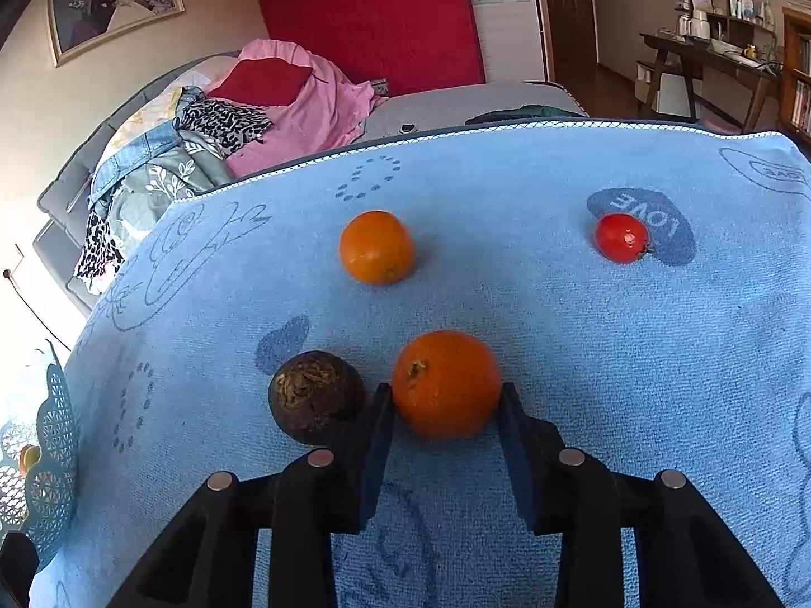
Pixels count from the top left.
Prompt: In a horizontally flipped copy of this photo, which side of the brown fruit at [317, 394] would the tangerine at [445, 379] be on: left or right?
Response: left

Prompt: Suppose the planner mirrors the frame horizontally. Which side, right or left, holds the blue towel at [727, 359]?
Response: left

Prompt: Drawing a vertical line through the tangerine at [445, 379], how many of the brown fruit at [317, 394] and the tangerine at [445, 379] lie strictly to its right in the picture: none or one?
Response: none

